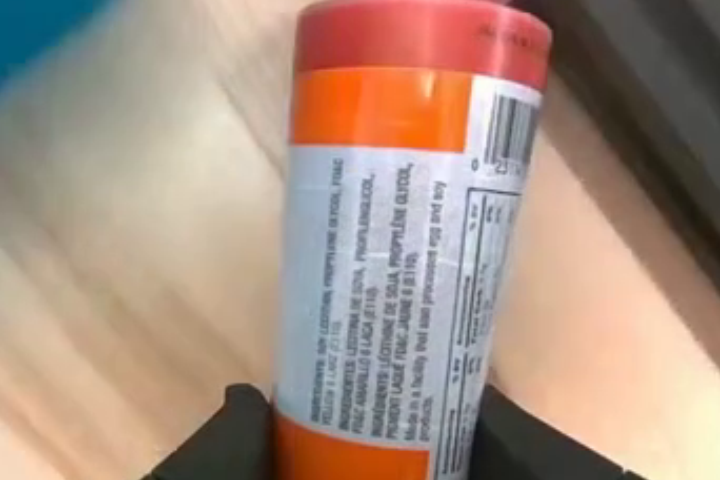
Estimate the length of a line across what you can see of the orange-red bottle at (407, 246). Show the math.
Actual size ≈ 2.9 cm
Edges: (286, 237), (508, 254)
Size in pixels = sqrt((508 - 286)^2 + (254 - 237)^2) = 223 px
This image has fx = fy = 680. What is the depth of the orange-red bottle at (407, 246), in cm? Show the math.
Distance = focal length * actual size / size in pixels = 680 * 2.9 / 223 = 8.8 cm
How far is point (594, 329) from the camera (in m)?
0.124
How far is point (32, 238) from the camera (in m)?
0.122
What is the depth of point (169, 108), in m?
0.121
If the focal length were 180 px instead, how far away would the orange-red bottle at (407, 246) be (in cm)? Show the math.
Distance = focal length * actual size / size in pixels = 180 * 2.9 / 223 = 2.3 cm
